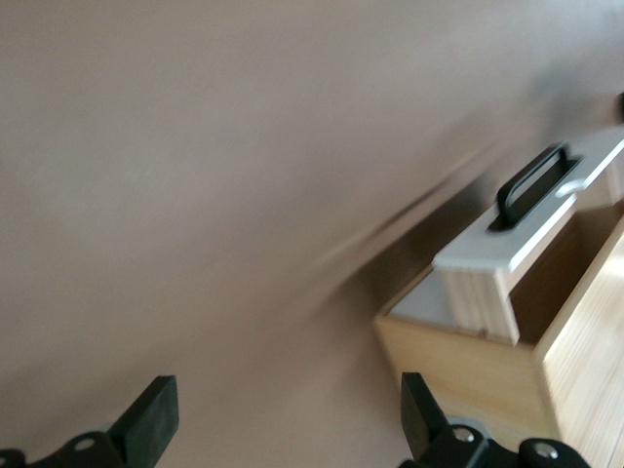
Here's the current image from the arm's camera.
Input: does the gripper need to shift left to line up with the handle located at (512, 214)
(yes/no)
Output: no
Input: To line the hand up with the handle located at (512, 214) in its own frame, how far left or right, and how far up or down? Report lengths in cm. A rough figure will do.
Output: Go 21 centimetres right and 7 centimetres up.
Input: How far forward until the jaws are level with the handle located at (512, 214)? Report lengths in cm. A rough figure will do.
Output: 22 centimetres more.
